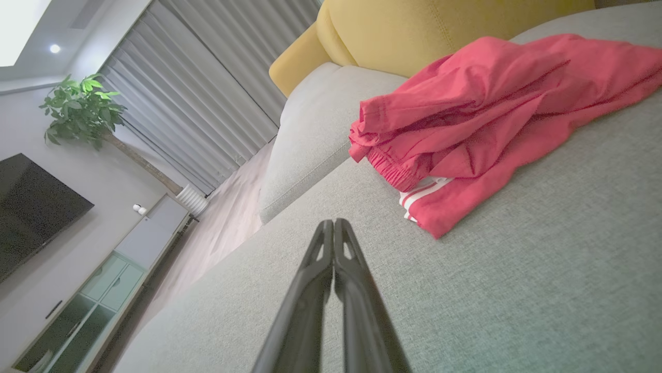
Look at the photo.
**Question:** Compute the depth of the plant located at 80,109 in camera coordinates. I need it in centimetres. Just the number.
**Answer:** 259.9

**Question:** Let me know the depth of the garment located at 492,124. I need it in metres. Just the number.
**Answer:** 0.186

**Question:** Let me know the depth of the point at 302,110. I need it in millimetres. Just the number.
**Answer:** 1174

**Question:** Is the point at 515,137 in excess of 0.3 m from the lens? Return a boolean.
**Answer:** false

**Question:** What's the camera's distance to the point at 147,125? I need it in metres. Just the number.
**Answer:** 3.567

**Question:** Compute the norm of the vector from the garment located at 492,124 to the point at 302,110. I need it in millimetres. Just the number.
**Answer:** 1090

